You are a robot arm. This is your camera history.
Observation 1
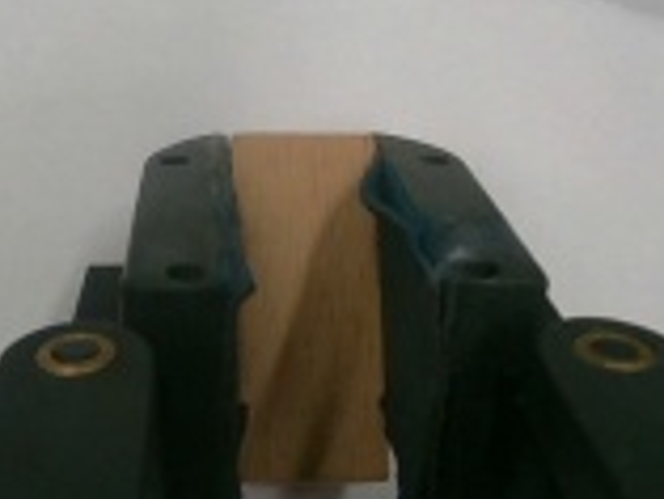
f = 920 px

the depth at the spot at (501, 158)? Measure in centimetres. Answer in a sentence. That's 12.3 cm.
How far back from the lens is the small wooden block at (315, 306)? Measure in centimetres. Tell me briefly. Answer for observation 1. 9.9 cm.
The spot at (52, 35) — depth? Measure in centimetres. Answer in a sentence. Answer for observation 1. Its depth is about 12.0 cm.
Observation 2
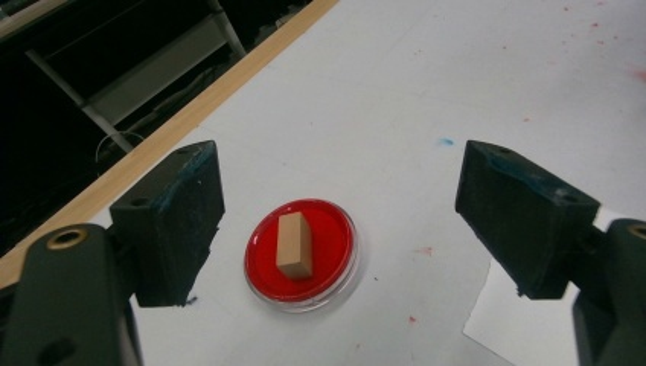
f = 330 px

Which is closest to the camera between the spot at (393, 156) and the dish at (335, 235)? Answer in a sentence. The dish at (335, 235) is closer.
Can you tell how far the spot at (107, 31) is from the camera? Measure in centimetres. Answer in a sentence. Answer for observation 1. Its depth is about 12.1 cm.
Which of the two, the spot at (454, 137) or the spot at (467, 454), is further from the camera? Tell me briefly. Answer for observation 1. Farther: the spot at (454, 137)
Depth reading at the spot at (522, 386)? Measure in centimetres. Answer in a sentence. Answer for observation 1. I'd estimate 8.3 cm.
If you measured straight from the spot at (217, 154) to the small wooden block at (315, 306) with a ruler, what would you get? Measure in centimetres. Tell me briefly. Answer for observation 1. Estimated: 2.0 cm.
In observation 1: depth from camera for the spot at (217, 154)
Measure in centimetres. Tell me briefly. Close to 10.3 cm.
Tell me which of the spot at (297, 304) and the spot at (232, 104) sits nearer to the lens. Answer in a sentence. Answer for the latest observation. Pretty sure it's the spot at (297, 304).
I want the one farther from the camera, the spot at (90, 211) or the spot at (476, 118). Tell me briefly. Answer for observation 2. The spot at (90, 211), I'd say.
